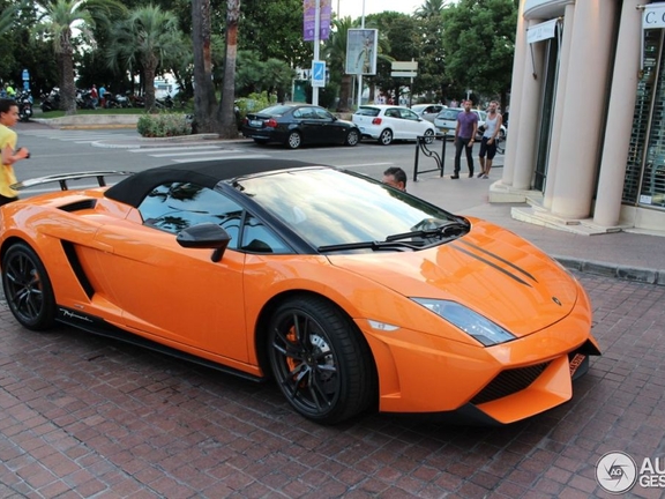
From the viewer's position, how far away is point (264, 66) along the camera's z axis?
111 feet

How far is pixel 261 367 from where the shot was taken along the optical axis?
3.73 metres

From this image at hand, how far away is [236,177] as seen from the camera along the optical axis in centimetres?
416

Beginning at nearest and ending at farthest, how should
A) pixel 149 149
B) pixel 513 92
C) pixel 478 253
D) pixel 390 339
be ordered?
pixel 390 339
pixel 478 253
pixel 513 92
pixel 149 149

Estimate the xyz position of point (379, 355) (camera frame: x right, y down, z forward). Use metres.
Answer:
(0.24, 0.54, 3.20)

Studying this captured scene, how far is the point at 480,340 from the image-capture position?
3.06 metres

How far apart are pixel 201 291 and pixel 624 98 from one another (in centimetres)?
646

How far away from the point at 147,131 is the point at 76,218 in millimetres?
18779

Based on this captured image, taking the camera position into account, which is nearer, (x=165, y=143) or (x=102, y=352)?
(x=102, y=352)

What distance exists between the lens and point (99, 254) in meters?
4.36

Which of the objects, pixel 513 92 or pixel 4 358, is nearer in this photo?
pixel 4 358

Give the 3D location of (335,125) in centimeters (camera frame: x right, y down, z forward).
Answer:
(10, -444, 2260)

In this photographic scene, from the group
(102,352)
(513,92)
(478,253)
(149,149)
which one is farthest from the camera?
(149,149)

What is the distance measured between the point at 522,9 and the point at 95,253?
9.62m

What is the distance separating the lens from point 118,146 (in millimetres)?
19546

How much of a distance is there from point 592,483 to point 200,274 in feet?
7.83

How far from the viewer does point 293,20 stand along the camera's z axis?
3933 centimetres

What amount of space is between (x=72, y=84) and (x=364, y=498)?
3138cm

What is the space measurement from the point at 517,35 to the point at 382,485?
10713 mm

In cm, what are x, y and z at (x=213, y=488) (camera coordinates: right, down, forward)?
(-57, 113, 299)

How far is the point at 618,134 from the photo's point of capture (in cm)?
809

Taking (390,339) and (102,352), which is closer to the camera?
(390,339)

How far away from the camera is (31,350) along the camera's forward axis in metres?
4.61
